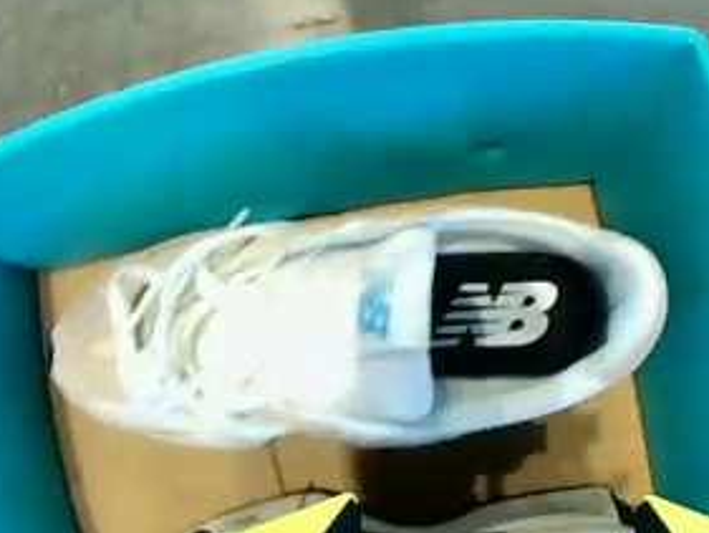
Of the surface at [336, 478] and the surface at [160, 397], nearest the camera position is the surface at [160, 397].
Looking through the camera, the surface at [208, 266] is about 19.9 cm away.
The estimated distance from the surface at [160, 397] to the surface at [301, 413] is 6.0 cm.
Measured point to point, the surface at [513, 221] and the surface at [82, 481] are 29.0 cm apart.
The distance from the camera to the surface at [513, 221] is 20.1 cm.
